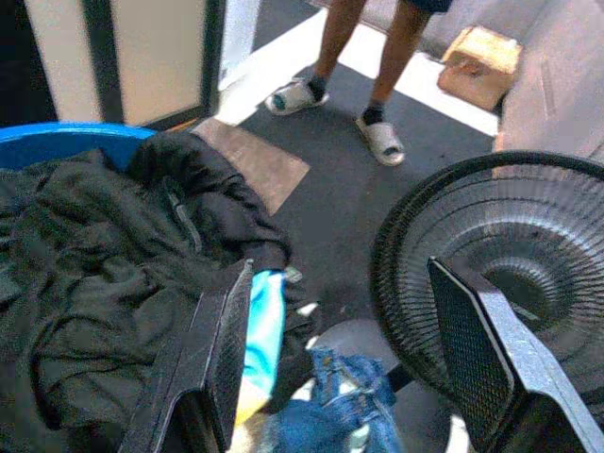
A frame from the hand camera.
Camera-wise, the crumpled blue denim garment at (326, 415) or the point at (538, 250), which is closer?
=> point at (538, 250)
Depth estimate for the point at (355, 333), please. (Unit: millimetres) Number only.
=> 825
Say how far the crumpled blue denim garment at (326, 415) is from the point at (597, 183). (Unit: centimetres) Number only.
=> 51
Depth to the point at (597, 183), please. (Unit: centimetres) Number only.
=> 36
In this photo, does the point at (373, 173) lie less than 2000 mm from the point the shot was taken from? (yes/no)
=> Yes.
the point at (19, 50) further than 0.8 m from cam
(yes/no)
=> No.
